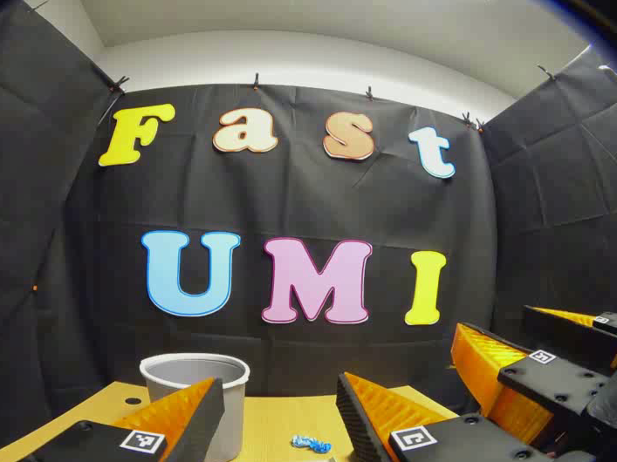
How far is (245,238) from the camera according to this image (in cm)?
77.2

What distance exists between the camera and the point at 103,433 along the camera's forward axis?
0.156 feet

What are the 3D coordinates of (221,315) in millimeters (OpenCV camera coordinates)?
(-241, 265, 716)

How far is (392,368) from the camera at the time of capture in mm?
760

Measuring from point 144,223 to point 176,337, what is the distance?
40.0 cm

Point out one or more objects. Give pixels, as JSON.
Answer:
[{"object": "grey garbage bin", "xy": [224, 429]}]

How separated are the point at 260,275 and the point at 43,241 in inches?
27.72

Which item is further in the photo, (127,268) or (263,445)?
(127,268)

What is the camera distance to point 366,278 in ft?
2.638

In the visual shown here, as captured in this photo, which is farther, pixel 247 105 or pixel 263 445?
pixel 247 105

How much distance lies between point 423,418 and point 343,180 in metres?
0.828

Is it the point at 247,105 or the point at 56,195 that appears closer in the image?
the point at 56,195

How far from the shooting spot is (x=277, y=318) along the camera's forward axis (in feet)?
2.421

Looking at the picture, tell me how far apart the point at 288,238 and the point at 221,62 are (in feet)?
2.993

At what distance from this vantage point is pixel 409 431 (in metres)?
0.064

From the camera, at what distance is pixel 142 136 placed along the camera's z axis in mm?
781

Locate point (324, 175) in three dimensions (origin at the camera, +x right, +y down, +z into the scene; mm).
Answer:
(51, -196, 853)

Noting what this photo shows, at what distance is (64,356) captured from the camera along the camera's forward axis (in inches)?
21.24
